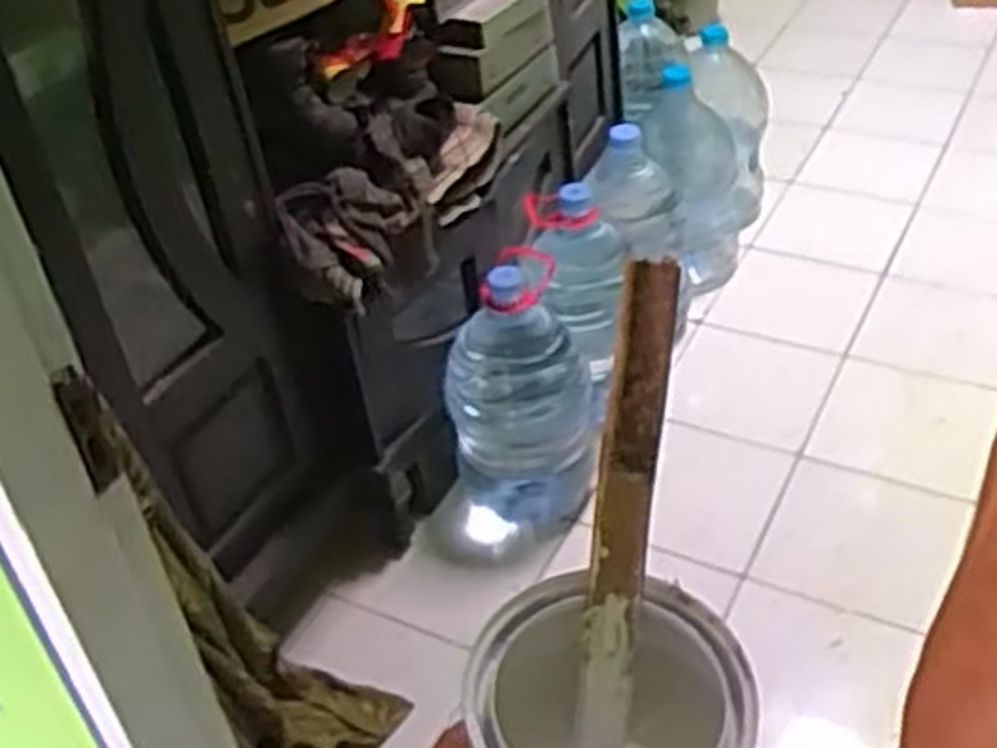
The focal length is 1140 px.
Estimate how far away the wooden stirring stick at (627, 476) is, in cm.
44.0
